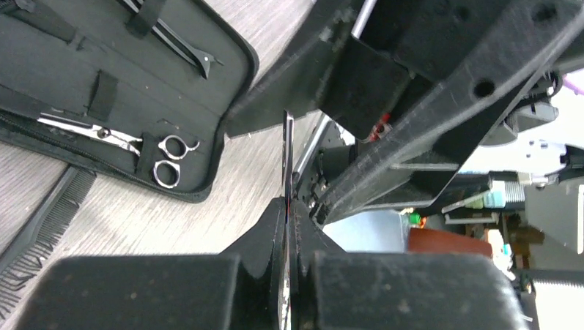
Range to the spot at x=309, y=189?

49.8 cm.

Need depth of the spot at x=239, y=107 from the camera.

Roughly 14.4 cm from the viewpoint.

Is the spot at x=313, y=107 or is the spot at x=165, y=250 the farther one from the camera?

Looks like the spot at x=165, y=250.

